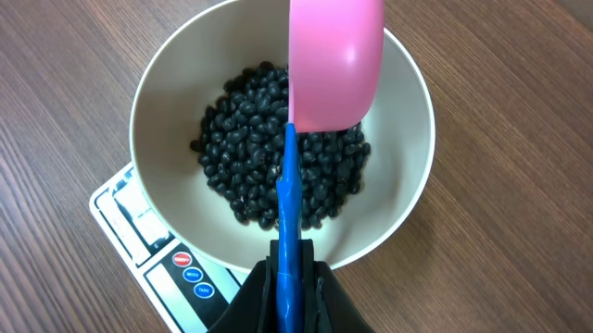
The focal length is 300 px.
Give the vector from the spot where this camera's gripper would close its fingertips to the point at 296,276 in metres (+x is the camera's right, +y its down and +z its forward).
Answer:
(0.001, -0.006, -0.015)

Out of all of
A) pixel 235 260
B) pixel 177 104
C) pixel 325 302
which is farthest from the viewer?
pixel 177 104

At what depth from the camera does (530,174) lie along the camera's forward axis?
0.866 ft

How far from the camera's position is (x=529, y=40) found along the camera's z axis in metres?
0.29

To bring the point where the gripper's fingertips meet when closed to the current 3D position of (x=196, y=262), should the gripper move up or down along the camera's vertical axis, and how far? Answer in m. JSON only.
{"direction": "down", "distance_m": 0.038}

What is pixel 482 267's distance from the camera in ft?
0.81

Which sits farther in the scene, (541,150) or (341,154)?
(541,150)

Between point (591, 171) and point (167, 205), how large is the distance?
0.35 m

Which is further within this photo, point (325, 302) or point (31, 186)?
point (31, 186)

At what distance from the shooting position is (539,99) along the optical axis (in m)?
0.28

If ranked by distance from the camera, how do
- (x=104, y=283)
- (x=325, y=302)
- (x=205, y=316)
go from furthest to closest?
(x=104, y=283) → (x=205, y=316) → (x=325, y=302)

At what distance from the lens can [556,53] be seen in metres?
0.29

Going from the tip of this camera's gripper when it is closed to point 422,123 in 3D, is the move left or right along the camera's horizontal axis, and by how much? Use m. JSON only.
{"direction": "right", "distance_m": 0.074}

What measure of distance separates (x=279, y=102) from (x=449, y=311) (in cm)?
21.1

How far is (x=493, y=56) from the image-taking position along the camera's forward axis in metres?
0.29

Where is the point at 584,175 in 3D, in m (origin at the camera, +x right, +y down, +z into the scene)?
(0.258, 0.008, 0.264)

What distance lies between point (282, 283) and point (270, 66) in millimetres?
185

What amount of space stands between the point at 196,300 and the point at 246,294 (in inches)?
6.98

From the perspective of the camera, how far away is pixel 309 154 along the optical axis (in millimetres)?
205

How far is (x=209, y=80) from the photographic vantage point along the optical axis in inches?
8.42

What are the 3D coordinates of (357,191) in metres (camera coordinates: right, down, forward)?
(0.045, 0.018, 0.212)

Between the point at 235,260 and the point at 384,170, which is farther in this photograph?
the point at 384,170

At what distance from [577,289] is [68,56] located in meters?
0.50

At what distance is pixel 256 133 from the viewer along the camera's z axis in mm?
204

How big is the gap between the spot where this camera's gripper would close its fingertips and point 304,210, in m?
0.11

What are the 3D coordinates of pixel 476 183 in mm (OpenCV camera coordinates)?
(161, 15, 262)

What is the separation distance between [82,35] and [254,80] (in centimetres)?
20.7
